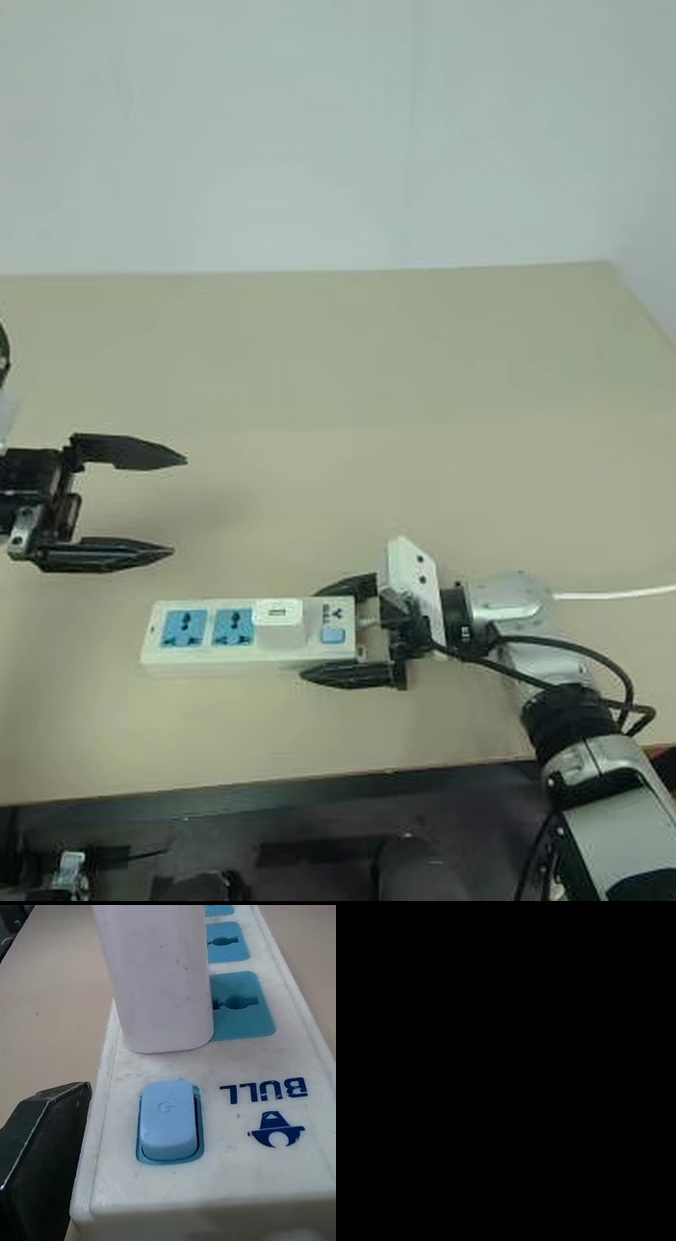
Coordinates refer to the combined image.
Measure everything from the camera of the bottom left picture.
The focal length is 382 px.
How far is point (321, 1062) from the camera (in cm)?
8.5
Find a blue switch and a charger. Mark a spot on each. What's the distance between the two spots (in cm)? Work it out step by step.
Blue switch: pixel (168, 1121), depth ≈ 7.2 cm
Charger: pixel (148, 942), depth ≈ 7.5 cm
Gap in the image plane ≈ 3.5 cm
Depth gap = 7.5 - 7.2 = 0.3 cm
Straight-line distance = √(gap in the image plane² + depth gap²) = √(3.5² + 0.3²) = 3.5 cm
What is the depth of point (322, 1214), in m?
0.065
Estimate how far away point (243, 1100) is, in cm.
7.8
